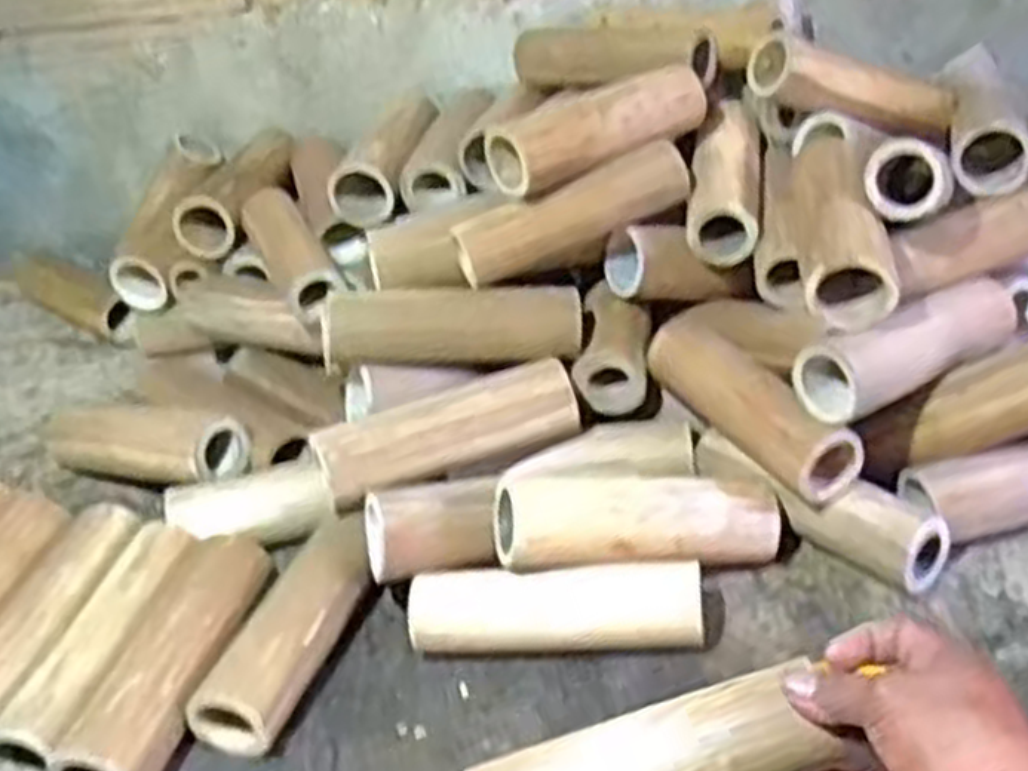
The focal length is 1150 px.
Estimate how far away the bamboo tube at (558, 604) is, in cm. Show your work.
Opposite edges: (406, 614), (706, 604)
True size ≈ 18.6 cm
Size in pixels = √((706 - 406)² + (614 - 604)²) = 300 px
Distance = focal length · true size / size in pixels = 1150 · 18.6 / 300 = 71.3 cm
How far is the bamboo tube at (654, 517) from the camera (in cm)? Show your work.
Opposite edges: (493, 525), (782, 517)
True size ≈ 18.3 cm
Size in pixels = √((782 - 493)² + (525 - 517)²) = 289 px
Distance = focal length · true size / size in pixels = 1150 · 18.3 / 289 = 72.8 cm
